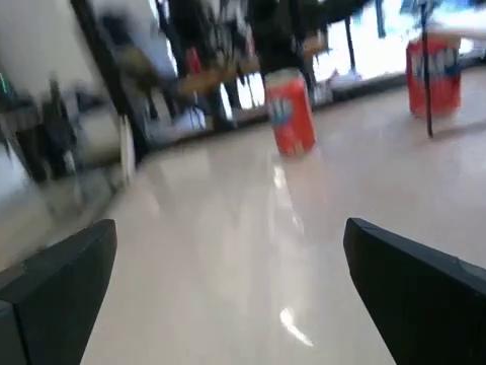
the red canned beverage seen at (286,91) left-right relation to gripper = right
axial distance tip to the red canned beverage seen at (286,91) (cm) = 42.2
